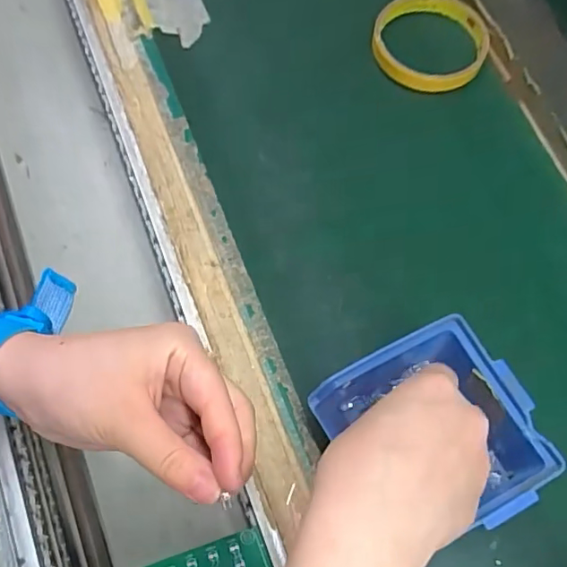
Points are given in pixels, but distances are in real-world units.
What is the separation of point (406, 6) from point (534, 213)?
0.619ft

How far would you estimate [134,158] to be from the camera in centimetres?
40.8

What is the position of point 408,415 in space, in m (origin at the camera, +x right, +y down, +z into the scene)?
(0.054, 0.060, 0.230)

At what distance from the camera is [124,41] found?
0.452m

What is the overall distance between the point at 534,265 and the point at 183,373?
0.258 meters

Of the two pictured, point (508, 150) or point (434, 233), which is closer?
point (434, 233)

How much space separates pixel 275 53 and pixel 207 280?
18.3cm

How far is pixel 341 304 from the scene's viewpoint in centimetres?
35.3

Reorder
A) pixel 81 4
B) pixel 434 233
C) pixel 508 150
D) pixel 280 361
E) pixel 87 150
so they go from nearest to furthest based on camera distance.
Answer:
pixel 280 361, pixel 434 233, pixel 508 150, pixel 81 4, pixel 87 150

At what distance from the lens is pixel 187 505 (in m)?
0.399

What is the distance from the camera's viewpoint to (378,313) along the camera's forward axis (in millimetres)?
351

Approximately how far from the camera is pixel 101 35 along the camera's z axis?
45.9cm

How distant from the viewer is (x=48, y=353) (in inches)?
9.26

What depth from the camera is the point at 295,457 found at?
0.300 metres

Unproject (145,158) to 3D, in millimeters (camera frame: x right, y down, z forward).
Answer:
(-98, -79, 406)

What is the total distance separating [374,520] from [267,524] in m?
0.116

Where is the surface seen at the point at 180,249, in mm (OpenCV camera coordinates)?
(-69, -16, 369)

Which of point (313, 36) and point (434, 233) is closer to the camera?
point (434, 233)

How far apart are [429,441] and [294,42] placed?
0.323 meters

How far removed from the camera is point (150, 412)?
229 mm

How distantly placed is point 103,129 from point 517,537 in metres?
0.505

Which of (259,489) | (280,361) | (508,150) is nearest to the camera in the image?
(259,489)
